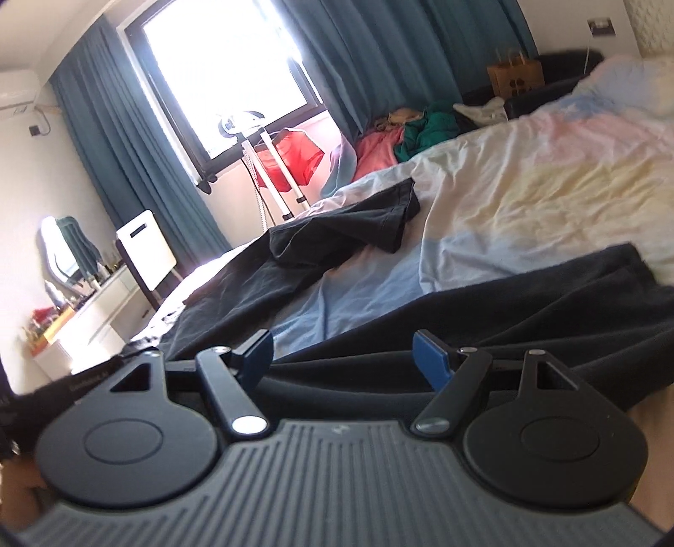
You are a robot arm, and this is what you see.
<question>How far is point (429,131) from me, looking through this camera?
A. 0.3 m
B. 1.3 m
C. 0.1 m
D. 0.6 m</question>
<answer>B. 1.3 m</answer>
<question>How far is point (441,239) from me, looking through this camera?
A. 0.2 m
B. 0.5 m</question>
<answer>B. 0.5 m</answer>
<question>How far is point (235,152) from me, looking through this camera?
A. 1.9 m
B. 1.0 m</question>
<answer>A. 1.9 m</answer>
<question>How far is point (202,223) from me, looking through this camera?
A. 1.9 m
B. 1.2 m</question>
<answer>A. 1.9 m</answer>
